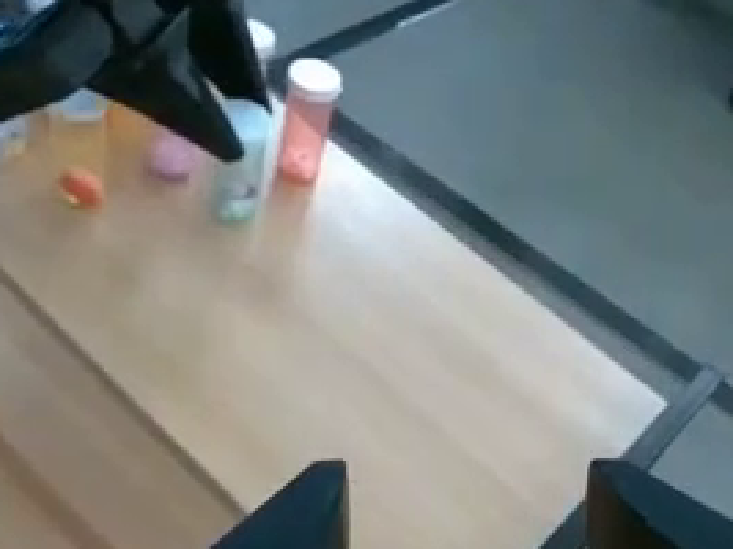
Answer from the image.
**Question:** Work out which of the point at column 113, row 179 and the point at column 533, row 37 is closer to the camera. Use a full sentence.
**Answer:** In this photo, of the point at column 113, row 179 and the point at column 533, row 37, the one closer to the camera is the point at column 113, row 179.

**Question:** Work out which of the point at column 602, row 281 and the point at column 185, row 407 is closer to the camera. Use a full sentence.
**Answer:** In this photo, of the point at column 602, row 281 and the point at column 185, row 407, the one closer to the camera is the point at column 185, row 407.

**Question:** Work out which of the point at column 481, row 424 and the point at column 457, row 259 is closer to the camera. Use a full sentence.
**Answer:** In this photo, of the point at column 481, row 424 and the point at column 457, row 259, the one closer to the camera is the point at column 481, row 424.

